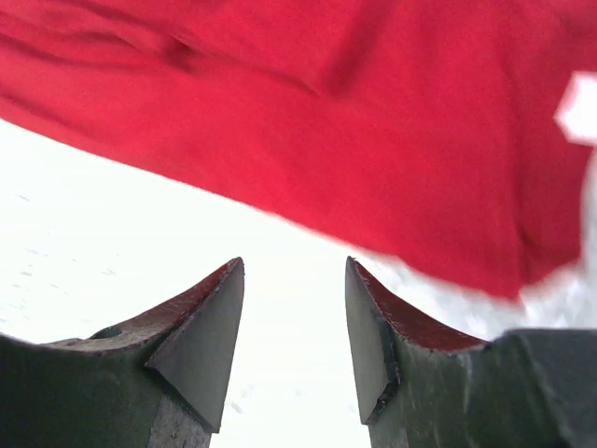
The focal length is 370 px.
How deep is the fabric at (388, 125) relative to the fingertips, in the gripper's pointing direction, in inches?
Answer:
~4.1 in.
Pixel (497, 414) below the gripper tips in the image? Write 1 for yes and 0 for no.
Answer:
1.
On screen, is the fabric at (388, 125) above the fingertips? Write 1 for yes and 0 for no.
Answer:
1.
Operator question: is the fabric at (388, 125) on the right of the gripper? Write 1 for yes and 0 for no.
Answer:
1
